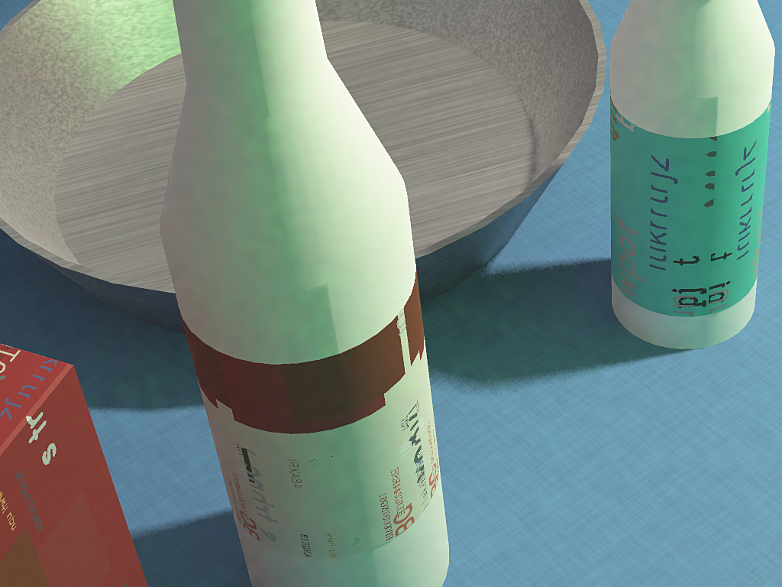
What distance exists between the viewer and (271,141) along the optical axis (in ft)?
1.14

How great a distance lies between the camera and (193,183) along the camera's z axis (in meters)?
0.36

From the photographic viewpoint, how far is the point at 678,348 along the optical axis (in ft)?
1.73

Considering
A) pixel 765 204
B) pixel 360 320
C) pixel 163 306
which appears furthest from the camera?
pixel 765 204

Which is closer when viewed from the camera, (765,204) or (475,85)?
(765,204)

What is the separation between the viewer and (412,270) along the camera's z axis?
0.39m

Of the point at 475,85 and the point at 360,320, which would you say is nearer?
the point at 360,320

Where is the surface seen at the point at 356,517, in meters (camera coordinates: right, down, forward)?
(-0.009, 0.059, 0.420)

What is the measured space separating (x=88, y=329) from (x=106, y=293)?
0.107ft

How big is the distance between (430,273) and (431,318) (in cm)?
2.8

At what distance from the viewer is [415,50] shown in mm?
661

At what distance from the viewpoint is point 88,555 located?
0.36 metres

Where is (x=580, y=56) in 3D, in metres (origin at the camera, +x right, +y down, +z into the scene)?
(0.070, -0.087, 0.591)

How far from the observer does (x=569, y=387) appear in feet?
1.71

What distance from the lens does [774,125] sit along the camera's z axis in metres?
0.61

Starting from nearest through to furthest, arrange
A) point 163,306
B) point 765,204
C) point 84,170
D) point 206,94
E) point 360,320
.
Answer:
point 206,94 → point 360,320 → point 163,306 → point 765,204 → point 84,170

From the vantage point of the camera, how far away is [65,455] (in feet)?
1.12

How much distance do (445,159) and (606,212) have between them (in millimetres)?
66

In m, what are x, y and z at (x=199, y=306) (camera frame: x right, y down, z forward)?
(-0.045, 0.003, 0.376)

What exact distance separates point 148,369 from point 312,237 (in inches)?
7.94

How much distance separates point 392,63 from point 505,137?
2.76 inches

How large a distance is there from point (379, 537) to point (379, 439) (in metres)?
0.04
